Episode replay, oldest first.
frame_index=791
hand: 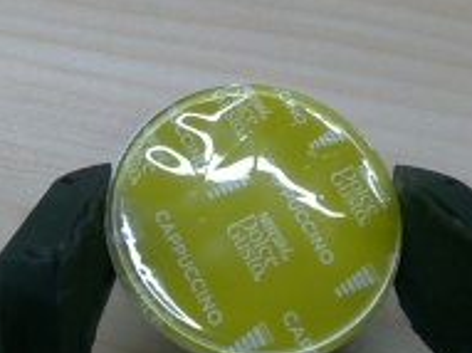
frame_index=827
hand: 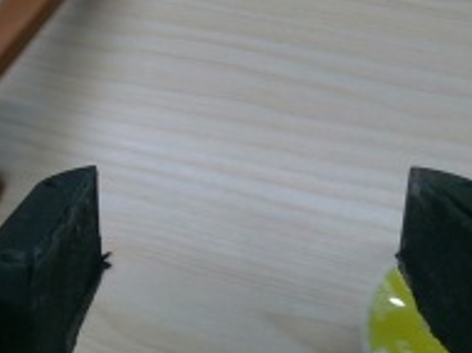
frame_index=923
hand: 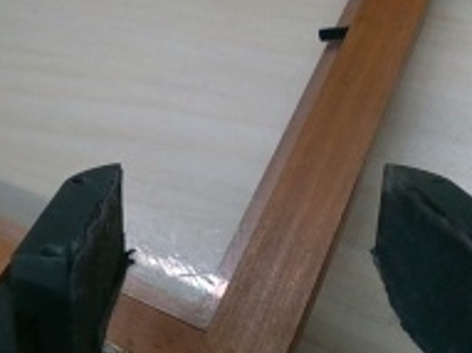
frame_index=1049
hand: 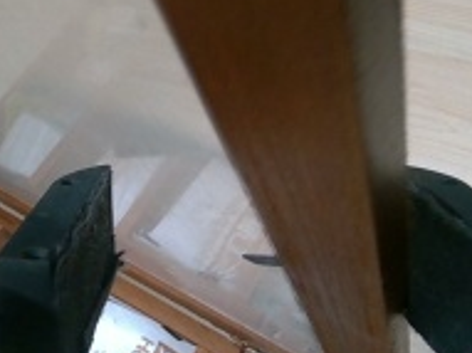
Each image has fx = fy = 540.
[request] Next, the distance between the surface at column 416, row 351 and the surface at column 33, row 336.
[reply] 7.6 inches
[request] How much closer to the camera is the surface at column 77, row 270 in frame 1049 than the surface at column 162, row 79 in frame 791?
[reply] 2.8 inches
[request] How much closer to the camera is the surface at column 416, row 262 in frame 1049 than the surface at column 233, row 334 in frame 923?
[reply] 0.9 inches
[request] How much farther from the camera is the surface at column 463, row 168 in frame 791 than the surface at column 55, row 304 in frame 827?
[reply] 2.8 inches
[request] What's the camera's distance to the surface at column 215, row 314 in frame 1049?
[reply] 7.8 inches
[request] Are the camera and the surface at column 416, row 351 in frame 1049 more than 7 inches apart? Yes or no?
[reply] yes
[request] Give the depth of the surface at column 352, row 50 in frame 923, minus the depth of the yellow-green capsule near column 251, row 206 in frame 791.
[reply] 2.7 inches
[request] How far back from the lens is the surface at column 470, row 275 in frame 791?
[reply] 2.8 inches
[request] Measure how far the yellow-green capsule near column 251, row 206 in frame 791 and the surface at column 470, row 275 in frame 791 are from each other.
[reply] 1.2 inches
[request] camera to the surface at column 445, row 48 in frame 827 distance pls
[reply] 9.4 inches
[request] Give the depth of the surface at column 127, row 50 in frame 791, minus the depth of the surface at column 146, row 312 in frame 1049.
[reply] -2.1 inches
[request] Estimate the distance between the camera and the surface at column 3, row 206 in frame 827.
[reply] 8.0 inches
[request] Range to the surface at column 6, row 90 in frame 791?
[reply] 5.7 inches
